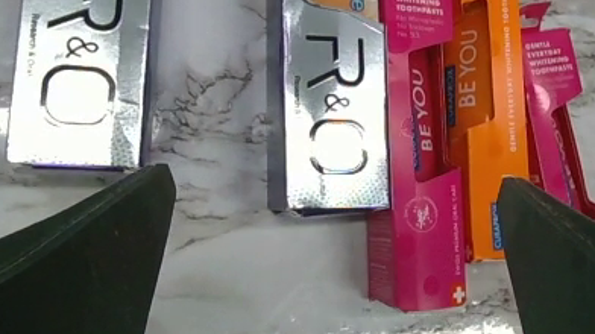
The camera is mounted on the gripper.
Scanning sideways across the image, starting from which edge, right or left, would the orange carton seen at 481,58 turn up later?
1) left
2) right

1) left

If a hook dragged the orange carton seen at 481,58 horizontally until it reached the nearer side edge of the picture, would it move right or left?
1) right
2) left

1) right

